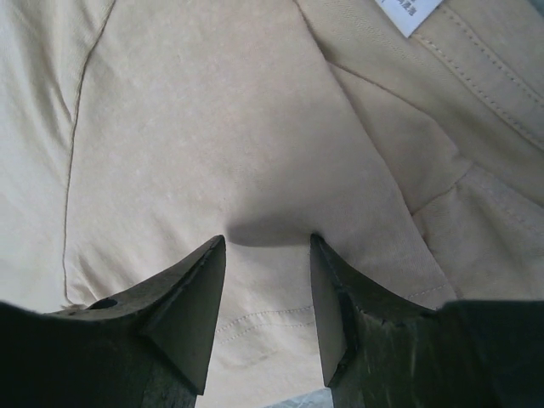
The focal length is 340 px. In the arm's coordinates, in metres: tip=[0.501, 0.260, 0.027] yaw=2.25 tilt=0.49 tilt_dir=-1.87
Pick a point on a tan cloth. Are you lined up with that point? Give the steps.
Tan cloth: pixel (167, 125)
Going straight down, the gripper lands at: (272, 234)
Gap right in the picture ~ -0.049 m
Gap up in the picture ~ 0.048 m
Picture right, in the arm's axes = (cos(yaw), sin(yaw)) = (cos(2.25), sin(2.25)) = (-0.628, 0.778)
Picture up, in the arm's axes = (-sin(yaw), cos(yaw)) = (-0.778, -0.628)
Move = gap right * picture right + gap up * picture up = -0.049 * (-0.628, 0.778) + 0.048 * (-0.778, -0.628) = (-0.007, -0.068) m
New position = tip + move = (0.501, 0.260) + (-0.007, -0.068) = (0.494, 0.192) m
Length of the move = sqrt((-0.007)**2 + (-0.068)**2) = 0.068 m
Lined up (within 0.02 m)? 0.068 >= 0.02, so no
